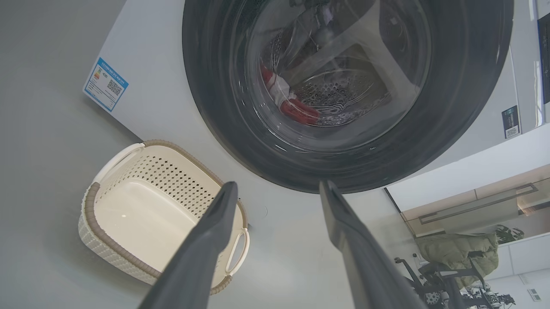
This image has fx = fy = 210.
camera-to-point column 153, row 212 distance - 17.5 inches
deeper of point column 134, row 229 and point column 222, row 43 - point column 134, row 229
point column 227, row 165 → point column 134, row 229 length - 8.7 inches
